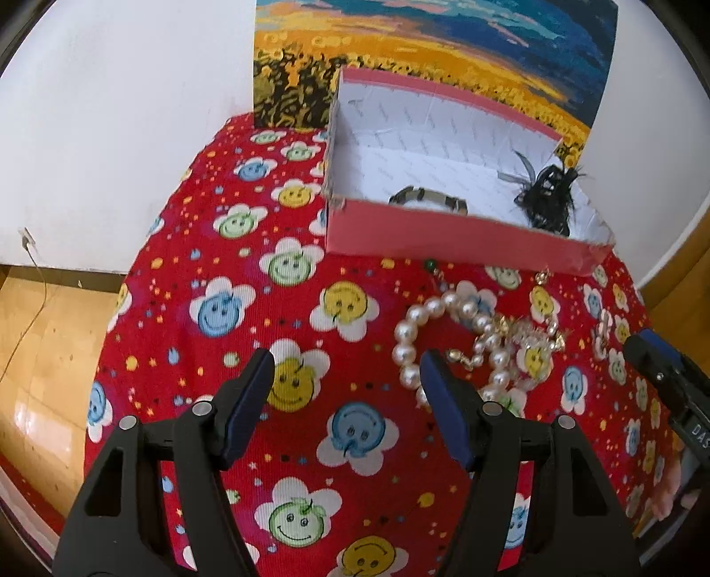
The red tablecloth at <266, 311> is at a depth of 15.6 centimeters.
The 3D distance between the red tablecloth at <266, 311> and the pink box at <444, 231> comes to 11.9 centimeters.
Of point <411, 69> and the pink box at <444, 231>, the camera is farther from point <411, 69>.
